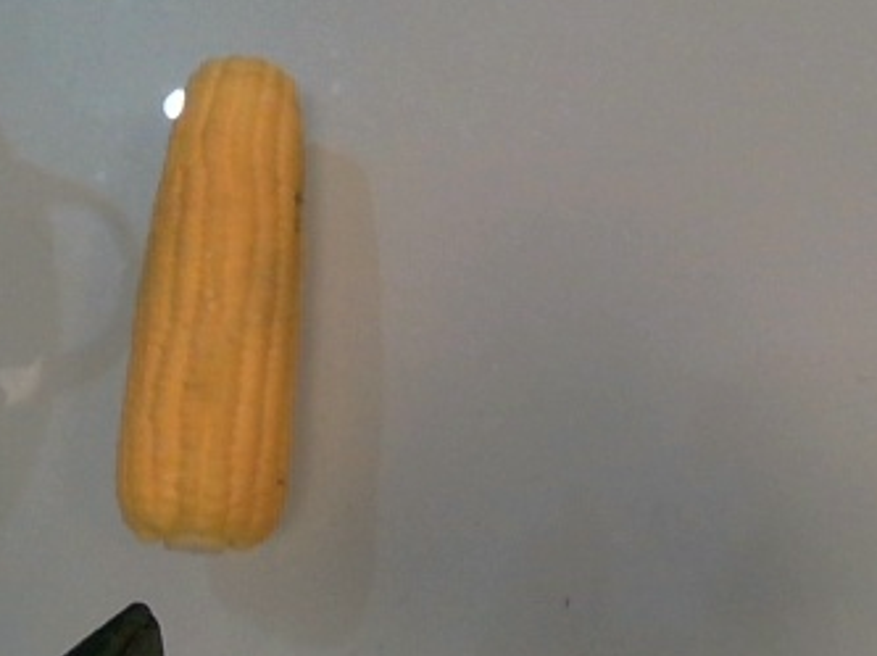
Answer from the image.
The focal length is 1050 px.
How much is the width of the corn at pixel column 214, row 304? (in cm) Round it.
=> 5 cm
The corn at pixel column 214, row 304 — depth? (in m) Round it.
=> 0.31 m
